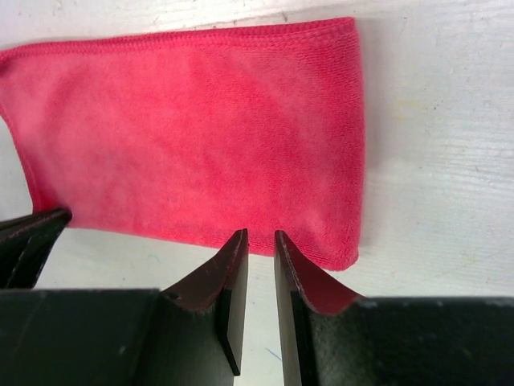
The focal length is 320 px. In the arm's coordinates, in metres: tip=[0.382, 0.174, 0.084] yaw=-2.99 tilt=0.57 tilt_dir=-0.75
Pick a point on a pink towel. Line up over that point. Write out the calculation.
Pink towel: at (191, 137)
Going straight down, the gripper lands at: (297, 187)
Offset right in the picture ≈ -0.075 m
Offset up in the picture ≈ 0.027 m
Picture right, in the arm's axes = (cos(yaw), sin(yaw)) = (cos(-2.99), sin(-2.99)) = (-0.989, -0.151)
Picture up, in the arm's axes = (-sin(yaw), cos(yaw)) = (0.151, -0.989)
Move = offset right × picture right + offset up × picture up = -0.075 × (-0.989, -0.151) + 0.027 × (0.151, -0.989) = (0.078, -0.015) m
Goal = tip + move = (0.382, 0.174) + (0.078, -0.015) = (0.460, 0.159) m
Distance to move = √(0.078² + (-0.015)²) = 0.079 m
Lined up to begin with (within 0.02 m)? 0.079 ≥ 0.02, so no
